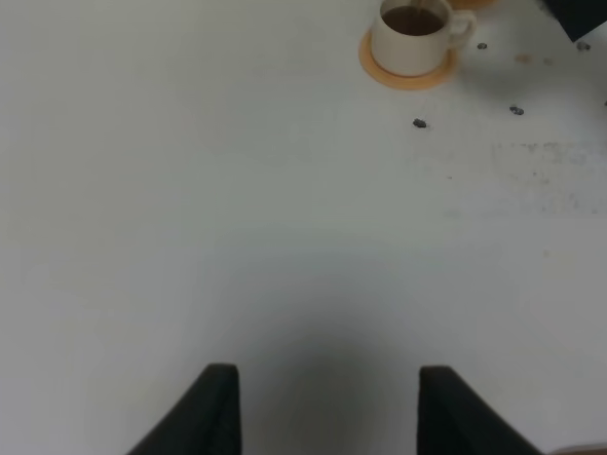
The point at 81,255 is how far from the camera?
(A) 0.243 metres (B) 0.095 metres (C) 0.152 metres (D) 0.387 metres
D
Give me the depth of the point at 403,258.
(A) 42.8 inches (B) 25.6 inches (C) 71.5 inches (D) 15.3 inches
D
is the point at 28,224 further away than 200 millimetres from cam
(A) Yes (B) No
A
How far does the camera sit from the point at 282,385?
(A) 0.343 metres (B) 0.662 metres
A
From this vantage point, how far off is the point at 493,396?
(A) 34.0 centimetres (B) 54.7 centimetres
A
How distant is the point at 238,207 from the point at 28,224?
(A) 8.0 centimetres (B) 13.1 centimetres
B
